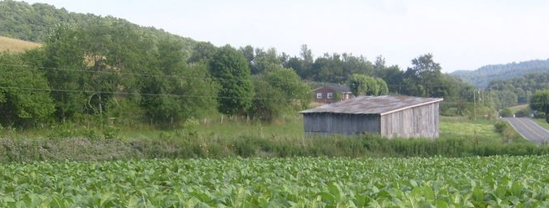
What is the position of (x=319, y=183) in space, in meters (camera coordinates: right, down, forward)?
(0.81, 1.44, 10.34)

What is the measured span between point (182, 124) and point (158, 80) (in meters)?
4.32

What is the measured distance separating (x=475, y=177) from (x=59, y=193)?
7.79 meters

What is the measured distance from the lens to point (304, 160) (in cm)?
2055

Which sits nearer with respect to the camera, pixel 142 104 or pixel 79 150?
pixel 79 150

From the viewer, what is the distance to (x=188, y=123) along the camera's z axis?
51.2 m

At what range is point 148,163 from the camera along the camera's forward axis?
60.3 feet

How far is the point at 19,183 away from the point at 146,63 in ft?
126

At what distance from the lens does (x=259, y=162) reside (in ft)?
61.1

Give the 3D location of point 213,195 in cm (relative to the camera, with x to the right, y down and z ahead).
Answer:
(-77, 117, 744)

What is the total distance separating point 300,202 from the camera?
5.87 meters

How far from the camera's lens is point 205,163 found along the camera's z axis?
1820 centimetres

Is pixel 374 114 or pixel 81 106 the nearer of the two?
pixel 374 114

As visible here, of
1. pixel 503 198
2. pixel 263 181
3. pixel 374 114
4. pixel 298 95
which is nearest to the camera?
pixel 503 198

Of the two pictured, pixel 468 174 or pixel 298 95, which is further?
pixel 298 95

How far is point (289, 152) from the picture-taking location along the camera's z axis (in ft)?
98.6

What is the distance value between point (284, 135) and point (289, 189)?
2561 cm

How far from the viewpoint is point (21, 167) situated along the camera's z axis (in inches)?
662

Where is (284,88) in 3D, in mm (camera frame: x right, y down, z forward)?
(1091, -1654, 62236)

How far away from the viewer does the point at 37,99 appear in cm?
4351

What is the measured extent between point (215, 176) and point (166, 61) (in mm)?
39711

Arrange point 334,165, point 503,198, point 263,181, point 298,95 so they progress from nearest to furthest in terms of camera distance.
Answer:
point 503,198 < point 263,181 < point 334,165 < point 298,95

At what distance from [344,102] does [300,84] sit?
705 inches
